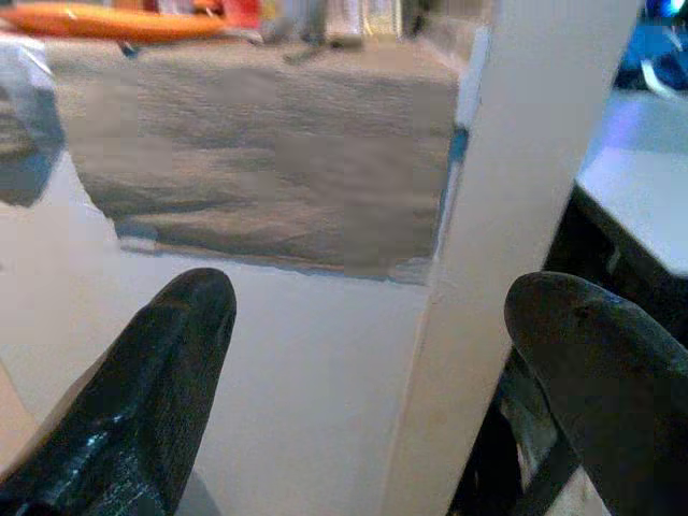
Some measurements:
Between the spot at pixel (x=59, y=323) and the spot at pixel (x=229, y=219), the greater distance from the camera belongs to the spot at pixel (x=59, y=323).
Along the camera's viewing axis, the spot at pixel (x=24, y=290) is 504mm out.
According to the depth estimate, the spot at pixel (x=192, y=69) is 341mm from the camera.
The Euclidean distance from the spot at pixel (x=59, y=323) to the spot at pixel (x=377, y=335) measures 384mm.
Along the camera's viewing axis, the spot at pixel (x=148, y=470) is 60mm out.
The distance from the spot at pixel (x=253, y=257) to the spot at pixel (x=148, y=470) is 385mm.
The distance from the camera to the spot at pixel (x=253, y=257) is 439mm.
